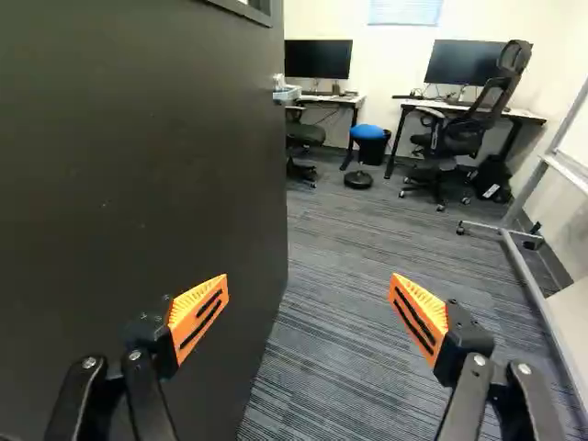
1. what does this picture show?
a gripper with two orange-tipped fingers is in front of an open dark door, with desks, monitors and chairs in the room beyond.
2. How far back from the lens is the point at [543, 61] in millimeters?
Approximately 1970 millimetres.
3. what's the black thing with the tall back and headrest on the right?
an office chair
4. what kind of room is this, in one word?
office
